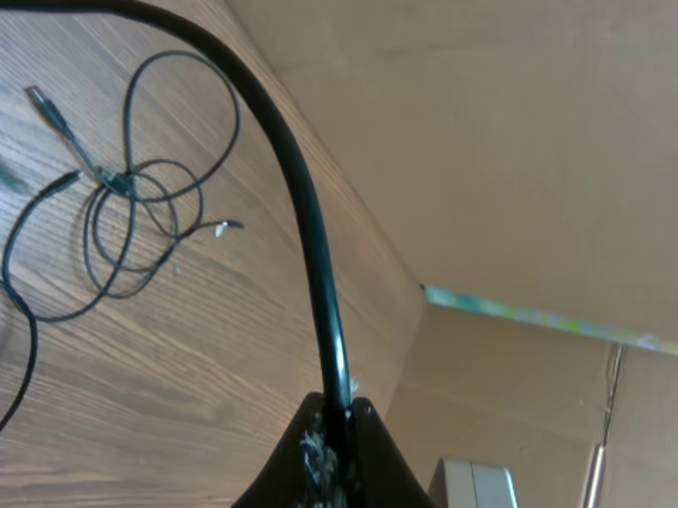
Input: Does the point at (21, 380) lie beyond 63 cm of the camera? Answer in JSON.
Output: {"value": false}
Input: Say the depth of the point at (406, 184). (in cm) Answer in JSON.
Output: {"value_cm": 76.6}
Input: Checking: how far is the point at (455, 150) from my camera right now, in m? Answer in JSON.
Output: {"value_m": 0.641}
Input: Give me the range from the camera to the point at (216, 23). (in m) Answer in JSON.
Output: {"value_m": 0.552}
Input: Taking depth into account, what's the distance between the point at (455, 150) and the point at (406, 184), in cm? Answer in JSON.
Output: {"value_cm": 13.8}
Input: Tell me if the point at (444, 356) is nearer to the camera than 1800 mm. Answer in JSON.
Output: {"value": true}
